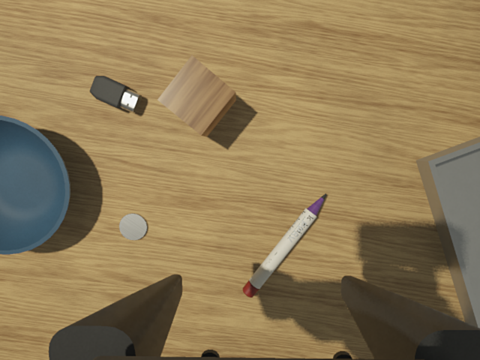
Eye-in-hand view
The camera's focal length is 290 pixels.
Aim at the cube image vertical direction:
up
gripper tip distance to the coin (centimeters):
13.3
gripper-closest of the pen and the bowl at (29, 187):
pen
